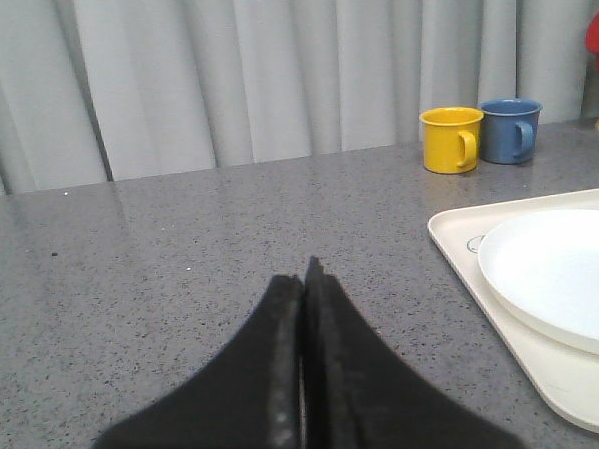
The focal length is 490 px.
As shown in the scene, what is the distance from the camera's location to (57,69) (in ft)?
2.146

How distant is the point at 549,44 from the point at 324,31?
329mm

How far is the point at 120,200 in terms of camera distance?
26.12 inches

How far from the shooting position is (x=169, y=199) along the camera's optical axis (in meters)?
0.650

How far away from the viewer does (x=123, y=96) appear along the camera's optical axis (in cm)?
67.3

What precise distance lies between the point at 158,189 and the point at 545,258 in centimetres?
49.1

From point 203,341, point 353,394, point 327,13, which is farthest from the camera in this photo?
point 327,13

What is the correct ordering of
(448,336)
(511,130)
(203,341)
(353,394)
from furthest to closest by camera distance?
(511,130)
(203,341)
(448,336)
(353,394)

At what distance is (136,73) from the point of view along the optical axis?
662 millimetres

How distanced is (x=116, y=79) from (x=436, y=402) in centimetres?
68.7

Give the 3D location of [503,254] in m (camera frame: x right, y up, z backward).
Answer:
(0.180, -0.026, -0.435)

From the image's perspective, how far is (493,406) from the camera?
304 mm

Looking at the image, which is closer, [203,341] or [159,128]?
[203,341]

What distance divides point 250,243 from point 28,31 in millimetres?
416

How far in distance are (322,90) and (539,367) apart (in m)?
0.505

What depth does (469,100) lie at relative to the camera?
0.744m

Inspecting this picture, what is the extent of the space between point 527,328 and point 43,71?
647 mm

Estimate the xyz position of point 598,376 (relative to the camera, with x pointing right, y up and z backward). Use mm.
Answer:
(187, -95, -312)

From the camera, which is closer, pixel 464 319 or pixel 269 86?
pixel 464 319

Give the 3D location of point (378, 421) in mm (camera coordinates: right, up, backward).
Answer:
(10, -25, -64)

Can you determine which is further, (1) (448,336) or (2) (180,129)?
(2) (180,129)

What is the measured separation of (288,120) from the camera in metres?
0.722

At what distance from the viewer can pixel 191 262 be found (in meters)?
0.495
